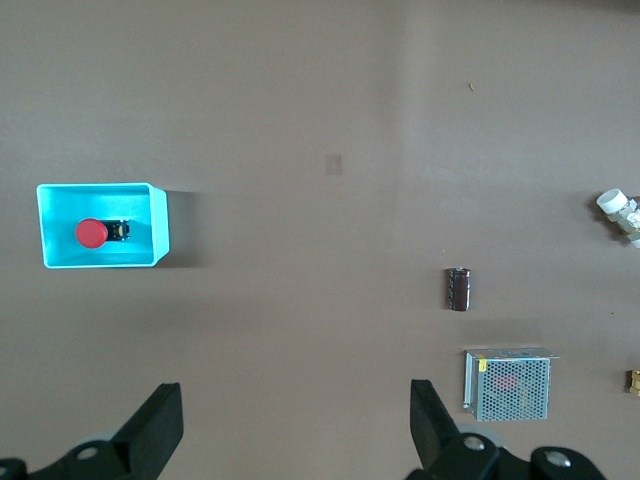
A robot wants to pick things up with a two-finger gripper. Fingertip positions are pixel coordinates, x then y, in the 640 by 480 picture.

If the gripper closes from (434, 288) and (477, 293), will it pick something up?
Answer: Yes

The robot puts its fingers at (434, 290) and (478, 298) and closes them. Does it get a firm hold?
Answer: Yes

